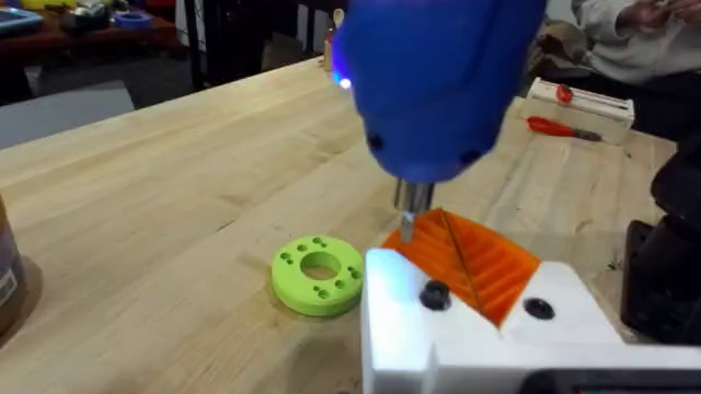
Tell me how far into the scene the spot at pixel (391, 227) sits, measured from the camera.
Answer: 45.2 cm
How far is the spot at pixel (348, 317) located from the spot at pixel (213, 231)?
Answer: 17.1 cm
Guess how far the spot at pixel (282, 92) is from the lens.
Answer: 73.2 cm
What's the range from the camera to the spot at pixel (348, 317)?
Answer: 34.5 cm
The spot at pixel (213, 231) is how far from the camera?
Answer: 41.4 cm
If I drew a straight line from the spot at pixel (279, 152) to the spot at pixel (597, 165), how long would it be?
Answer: 50.1 cm
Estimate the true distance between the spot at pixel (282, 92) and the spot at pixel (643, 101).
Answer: 89.4 cm
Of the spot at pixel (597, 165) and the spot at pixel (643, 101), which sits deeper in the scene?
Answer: the spot at pixel (643, 101)
